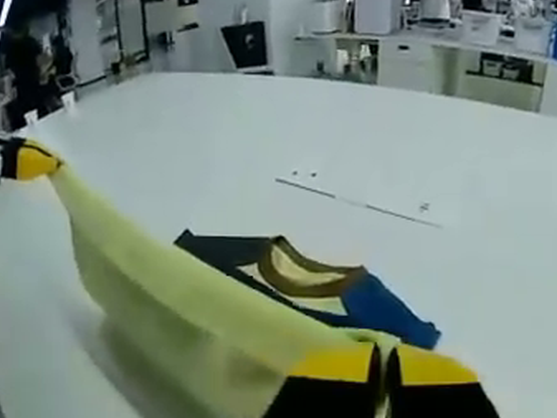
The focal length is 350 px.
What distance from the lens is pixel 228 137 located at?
79.7cm

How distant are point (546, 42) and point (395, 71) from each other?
42.53 inches

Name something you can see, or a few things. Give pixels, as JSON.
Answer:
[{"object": "raised yellow hem", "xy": [177, 298]}]

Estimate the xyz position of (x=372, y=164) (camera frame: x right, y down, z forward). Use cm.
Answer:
(16.7, -7.9, 60.0)

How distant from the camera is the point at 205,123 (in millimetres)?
914

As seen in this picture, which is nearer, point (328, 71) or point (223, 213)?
point (223, 213)

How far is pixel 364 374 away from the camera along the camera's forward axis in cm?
8.7

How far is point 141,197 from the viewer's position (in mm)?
618

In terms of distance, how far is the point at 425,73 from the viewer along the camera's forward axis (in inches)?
81.89

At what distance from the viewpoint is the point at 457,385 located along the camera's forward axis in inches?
2.95

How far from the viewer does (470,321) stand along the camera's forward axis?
0.976 feet

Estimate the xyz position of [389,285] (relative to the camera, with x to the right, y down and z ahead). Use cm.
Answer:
(11.9, 8.5, 36.3)

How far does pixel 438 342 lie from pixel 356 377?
252mm

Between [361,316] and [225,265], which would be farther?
[225,265]

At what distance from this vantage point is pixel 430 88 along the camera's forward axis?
2130 millimetres

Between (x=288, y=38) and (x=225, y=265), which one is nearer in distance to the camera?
(x=225, y=265)

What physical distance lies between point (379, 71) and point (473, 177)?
2016mm

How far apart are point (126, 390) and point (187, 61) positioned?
12.124 feet
